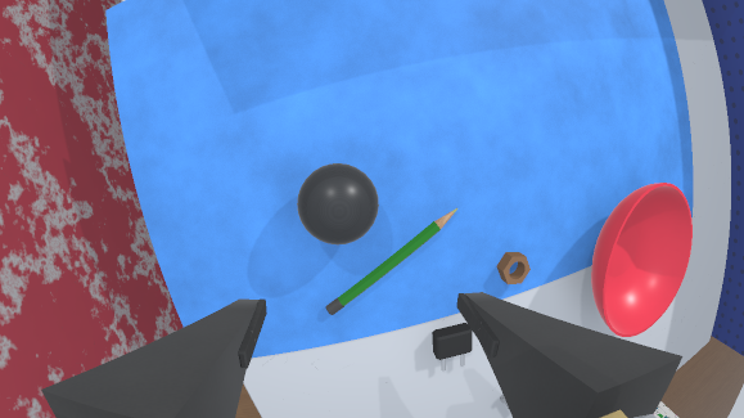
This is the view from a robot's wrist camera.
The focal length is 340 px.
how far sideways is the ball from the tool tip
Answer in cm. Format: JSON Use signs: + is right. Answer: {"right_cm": -0.7}
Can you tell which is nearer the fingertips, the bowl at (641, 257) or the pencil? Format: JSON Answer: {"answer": "pencil"}
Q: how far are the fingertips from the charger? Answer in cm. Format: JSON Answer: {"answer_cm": 20.6}
